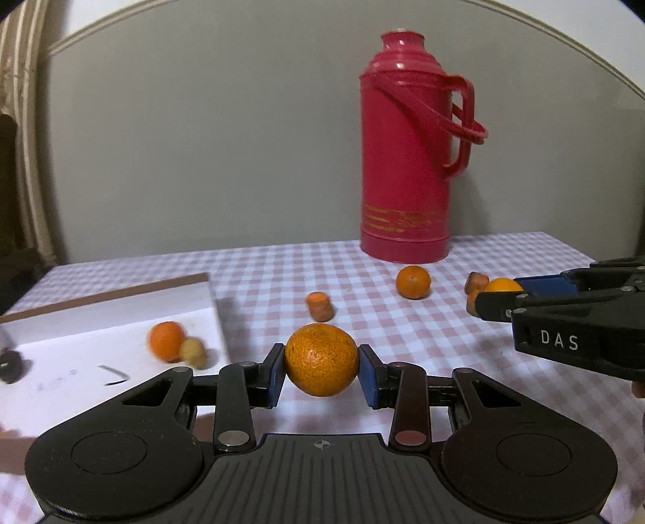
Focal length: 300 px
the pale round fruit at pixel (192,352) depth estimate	0.240 m
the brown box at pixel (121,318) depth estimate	0.296 m
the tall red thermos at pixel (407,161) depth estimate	0.389 m
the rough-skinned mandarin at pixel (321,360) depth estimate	0.132 m
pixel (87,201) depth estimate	0.504 m
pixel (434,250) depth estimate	0.443 m
